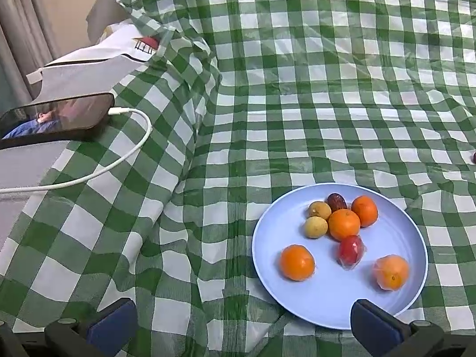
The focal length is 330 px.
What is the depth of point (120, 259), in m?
0.259
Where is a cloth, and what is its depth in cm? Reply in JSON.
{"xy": [367, 57], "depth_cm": 57.6}
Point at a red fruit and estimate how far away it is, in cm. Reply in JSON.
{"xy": [350, 251], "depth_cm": 34.0}
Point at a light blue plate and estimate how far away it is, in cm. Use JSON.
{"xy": [323, 301], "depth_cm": 32.9}
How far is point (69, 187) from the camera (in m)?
0.265
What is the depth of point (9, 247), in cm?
20.7
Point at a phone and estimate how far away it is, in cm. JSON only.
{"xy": [68, 119], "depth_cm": 30.6}
